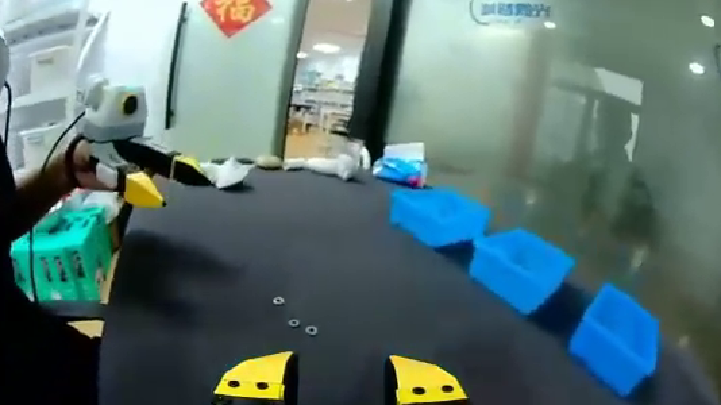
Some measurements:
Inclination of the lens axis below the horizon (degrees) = 19
